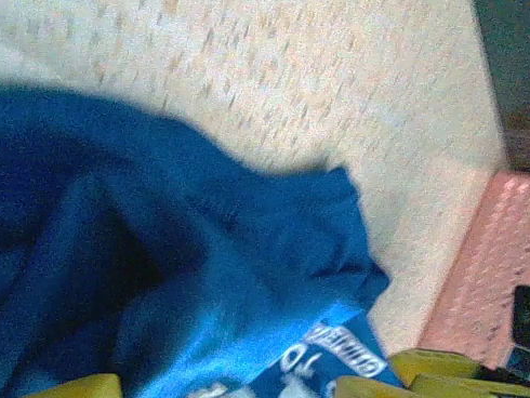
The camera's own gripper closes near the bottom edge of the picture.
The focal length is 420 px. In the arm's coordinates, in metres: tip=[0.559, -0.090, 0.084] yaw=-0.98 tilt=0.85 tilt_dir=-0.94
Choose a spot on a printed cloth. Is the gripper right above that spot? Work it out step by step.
Printed cloth: pixel (200, 264)
Where the gripper would land: (186, 369)
Error right in the picture ≈ 0.011 m
Error up in the picture ≈ 0.023 m
Picture right, in the arm's axes = (cos(yaw), sin(yaw)) = (cos(-0.98), sin(-0.98)) = (0.557, -0.830)
Picture up, in the arm's axes = (-sin(yaw), cos(yaw)) = (0.830, 0.557)
Move = error right × picture right + error up × picture up = 0.011 × (0.557, -0.830) + 0.023 × (0.830, 0.557) = (0.025, 0.004) m
Goal = tip + move = (0.559, -0.090) + (0.025, 0.004) = (0.584, -0.086) m
Distance to move = √(0.025² + 0.004²) = 0.025 m
Lined up (within 0.02 m)? 0.025 ≥ 0.02, so no
